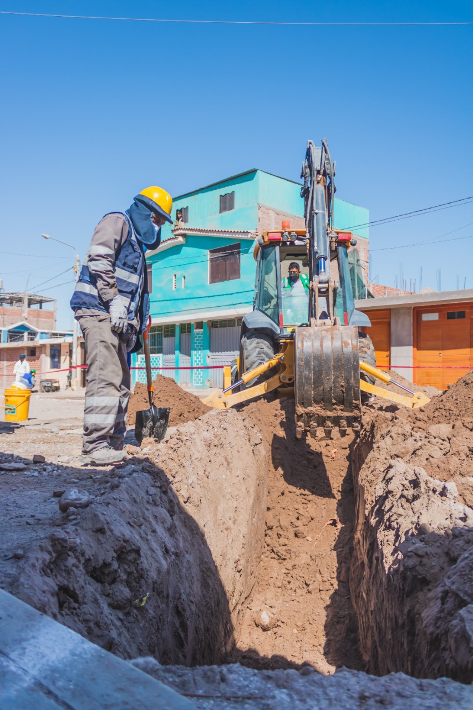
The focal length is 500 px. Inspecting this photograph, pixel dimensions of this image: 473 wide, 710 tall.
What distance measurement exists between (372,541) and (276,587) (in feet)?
4.40

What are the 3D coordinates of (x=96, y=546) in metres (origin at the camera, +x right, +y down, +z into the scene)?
(-0.60, 0.83, 2.19)

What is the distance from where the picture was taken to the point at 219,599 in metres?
3.23

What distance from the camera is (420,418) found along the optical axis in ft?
14.2

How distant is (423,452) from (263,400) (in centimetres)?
265

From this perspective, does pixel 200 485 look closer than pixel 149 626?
No

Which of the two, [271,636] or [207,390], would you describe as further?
[207,390]

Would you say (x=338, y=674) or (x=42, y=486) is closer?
(x=338, y=674)

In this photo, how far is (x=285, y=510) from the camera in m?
4.87

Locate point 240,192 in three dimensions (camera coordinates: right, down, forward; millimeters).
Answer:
(187, -6837, 21281)

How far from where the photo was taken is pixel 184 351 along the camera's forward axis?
22.9 metres

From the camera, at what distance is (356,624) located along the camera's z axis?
132 inches

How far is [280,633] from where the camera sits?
3537mm

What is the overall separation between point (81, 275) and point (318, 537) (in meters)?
3.23

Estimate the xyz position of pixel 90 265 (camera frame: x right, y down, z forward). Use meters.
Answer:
(-1.32, -0.80, 4.55)

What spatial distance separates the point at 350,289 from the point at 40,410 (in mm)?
9064

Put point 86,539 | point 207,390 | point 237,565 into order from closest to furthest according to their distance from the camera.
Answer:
1. point 86,539
2. point 237,565
3. point 207,390

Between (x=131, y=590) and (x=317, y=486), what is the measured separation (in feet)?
10.2

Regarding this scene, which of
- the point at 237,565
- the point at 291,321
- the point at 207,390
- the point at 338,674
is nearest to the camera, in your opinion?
the point at 338,674

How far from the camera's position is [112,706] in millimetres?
1135

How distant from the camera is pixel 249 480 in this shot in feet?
14.3

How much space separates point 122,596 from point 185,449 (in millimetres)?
1510

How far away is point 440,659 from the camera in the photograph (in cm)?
180
